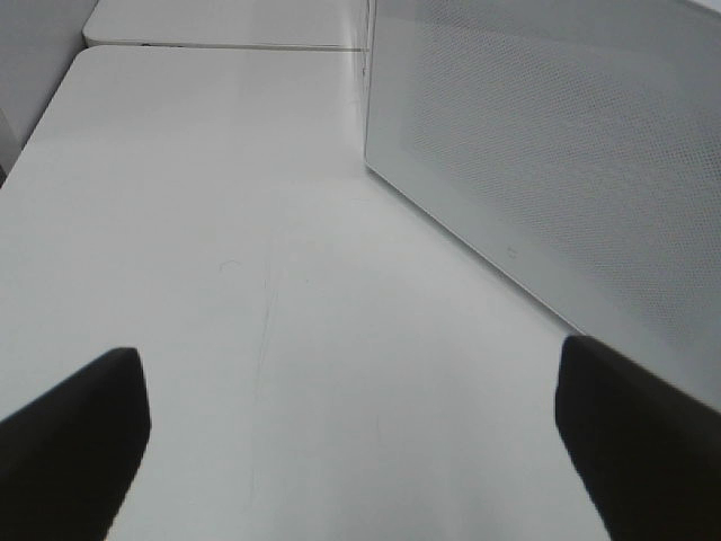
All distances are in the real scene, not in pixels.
A straight line from the spot at pixel (190,496) to the spot at pixel (46,43) would be 507 millimeters long.
In this image, the depth of the spot at pixel (347,379) is roughly 394 millimeters.
Measured in 3D, the distance from the spot at pixel (140,218) to the spot at pixel (521,525) is 381 millimeters.
The distance of the spot at pixel (347,379) from the spot at pixel (28,197) is about 339 millimeters.
The depth at the spot at pixel (193,441) is 363 millimeters.
The picture puts the spot at pixel (190,496) at a depth of 341 millimeters.
